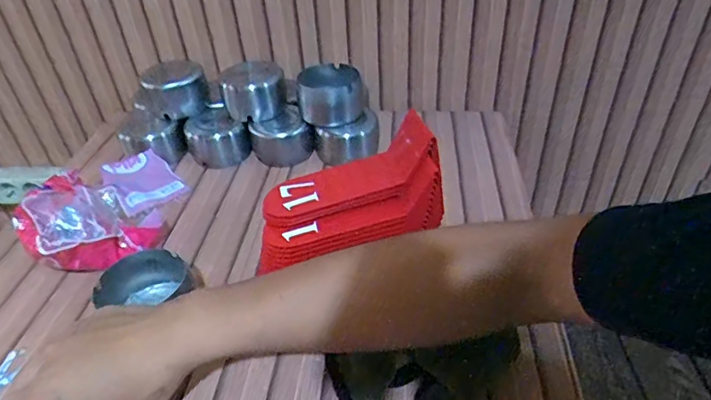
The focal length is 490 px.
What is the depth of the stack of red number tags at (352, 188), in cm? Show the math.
Endpoints: (262, 212), (440, 164)
Actual size: about 16.8 cm
Size in the image = sqrt((440 - 262)^2 + (212 - 164)^2) = 184 px
Depth = focal length * actual size / size in the image = 490 * 16.8 / 184 = 44.7 cm
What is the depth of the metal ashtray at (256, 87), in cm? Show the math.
Endpoints: (220, 90), (286, 90)
Actual size: about 8.5 cm
Size in the image = 286 - 220 = 66 px
Depth = focal length * actual size / size in the image = 490 * 8.5 / 66 = 63.1 cm
